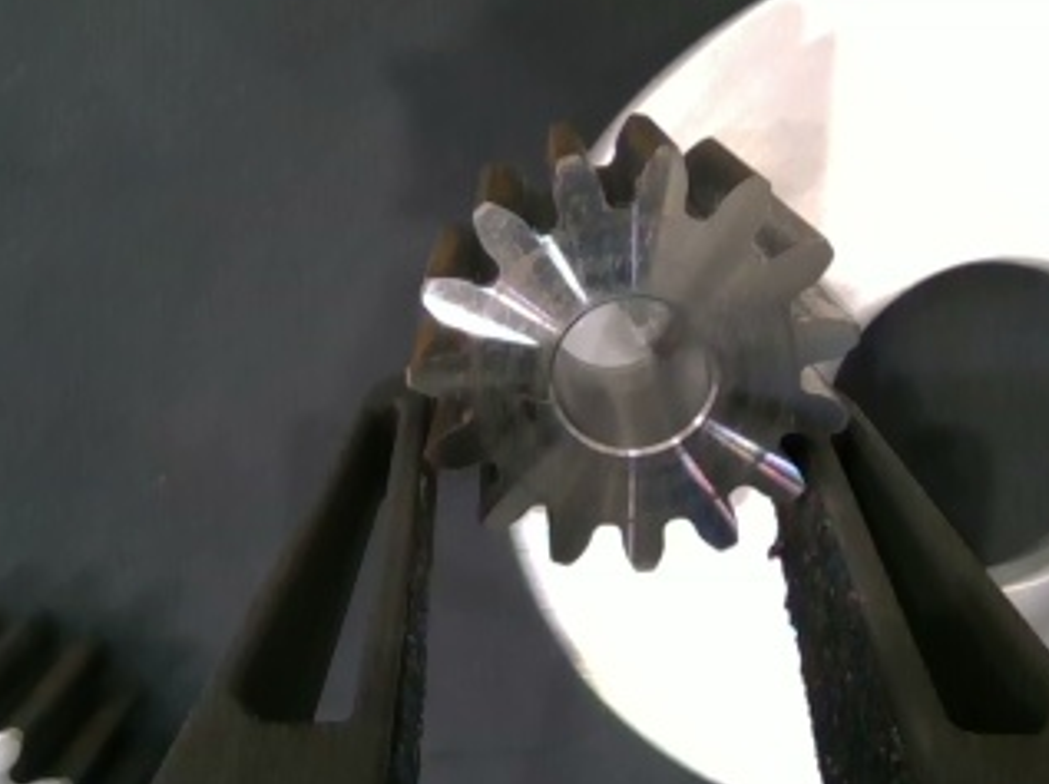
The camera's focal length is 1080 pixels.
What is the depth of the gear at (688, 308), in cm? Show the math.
Real span ≈ 3.8 cm
Edge pixels: (493, 469), (798, 219)
Span in the image = √((798 − 493)² + (469 − 219)²) = 394 px
Depth = focal length × real span ÷ span in the image = 1080 × 3.8 ÷ 394 = 10.4 cm
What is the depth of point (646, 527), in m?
0.107
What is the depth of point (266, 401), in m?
0.166
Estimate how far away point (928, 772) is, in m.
0.075
